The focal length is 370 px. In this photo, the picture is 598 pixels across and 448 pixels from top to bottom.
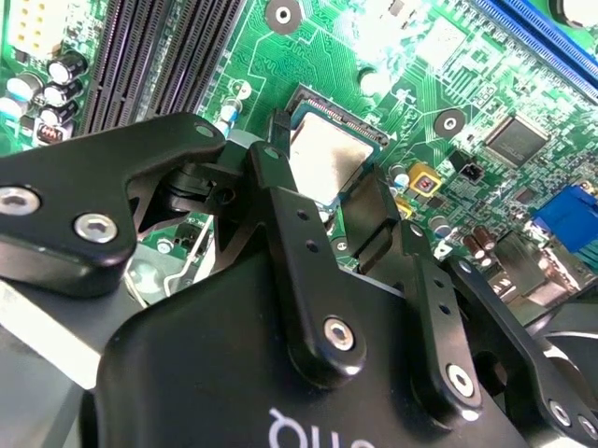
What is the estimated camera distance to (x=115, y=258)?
0.06 metres

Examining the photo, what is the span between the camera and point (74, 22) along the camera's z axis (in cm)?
12.2

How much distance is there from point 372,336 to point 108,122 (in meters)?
0.12

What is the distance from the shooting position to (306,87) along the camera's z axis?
136 mm

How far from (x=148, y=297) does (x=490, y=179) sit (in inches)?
7.33

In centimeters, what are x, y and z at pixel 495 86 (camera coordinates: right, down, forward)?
(7.4, -5.1, 13.6)

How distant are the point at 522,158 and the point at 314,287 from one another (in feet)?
0.42

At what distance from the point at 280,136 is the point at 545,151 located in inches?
4.39

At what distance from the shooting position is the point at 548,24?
11.3cm

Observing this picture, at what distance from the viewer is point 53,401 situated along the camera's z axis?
0.21 m

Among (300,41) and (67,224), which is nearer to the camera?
(67,224)

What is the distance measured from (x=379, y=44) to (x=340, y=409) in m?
0.12

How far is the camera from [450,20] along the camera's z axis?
122 mm

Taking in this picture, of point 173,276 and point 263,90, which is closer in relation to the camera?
point 263,90

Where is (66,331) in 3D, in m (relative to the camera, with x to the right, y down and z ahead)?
(-0.038, 0.018, 0.061)

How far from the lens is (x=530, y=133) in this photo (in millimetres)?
146

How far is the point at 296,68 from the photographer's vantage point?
132 millimetres

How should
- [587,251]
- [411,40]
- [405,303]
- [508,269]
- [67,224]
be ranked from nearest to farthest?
[67,224] < [405,303] < [411,40] < [587,251] < [508,269]

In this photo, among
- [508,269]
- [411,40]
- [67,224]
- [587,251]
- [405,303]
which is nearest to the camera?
[67,224]

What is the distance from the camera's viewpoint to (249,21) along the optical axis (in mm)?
122

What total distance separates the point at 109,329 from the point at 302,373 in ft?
0.11

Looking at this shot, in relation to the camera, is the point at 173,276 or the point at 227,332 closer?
the point at 227,332

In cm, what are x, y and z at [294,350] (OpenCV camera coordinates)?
(0.0, 2.3, 6.6)
